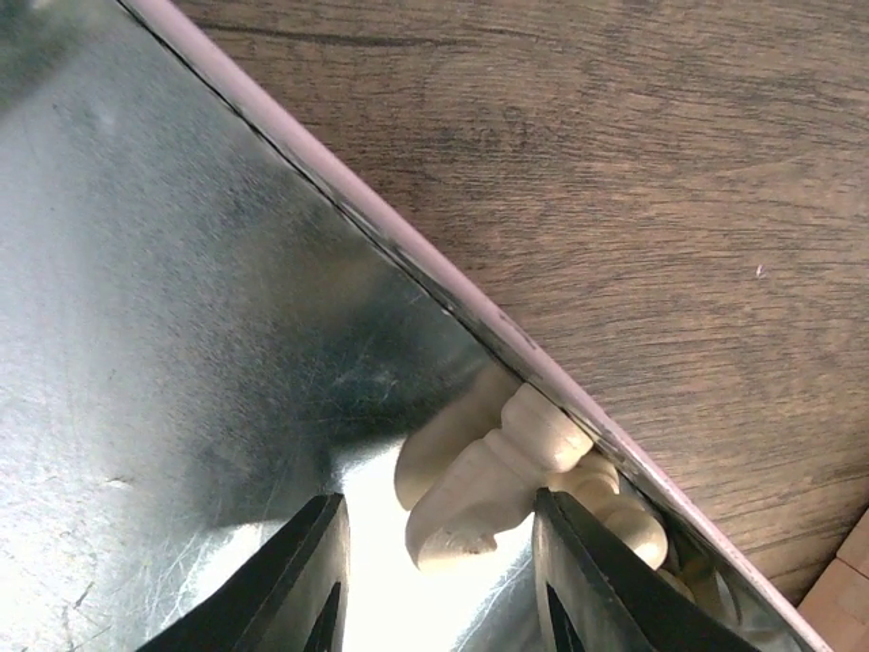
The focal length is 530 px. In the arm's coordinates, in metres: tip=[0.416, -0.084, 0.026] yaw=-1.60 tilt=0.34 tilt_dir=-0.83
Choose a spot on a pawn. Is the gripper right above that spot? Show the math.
Pawn: pixel (592, 482)
Going straight down, the gripper lands at: (443, 524)
Offset right in the picture ~ 0.030 m
Offset up in the picture ~ 0.003 m
Picture right, in the arm's axes = (cos(yaw), sin(yaw)) = (cos(-1.60), sin(-1.60)) = (-0.029, -1.000)
Picture up, in the arm's axes = (-sin(yaw), cos(yaw)) = (1.000, -0.029)
Move = offset right * picture right + offset up * picture up = 0.030 * (-0.029, -1.000) + 0.003 * (1.000, -0.029) = (0.002, -0.030) m
Target = tip + move = (0.416, -0.084) + (0.002, -0.030) = (0.418, -0.114) m
Length of the move = sqrt(0.002**2 + (-0.030)**2) = 0.030 m
Lined up (within 0.02 m)? 0.030 >= 0.02, so no
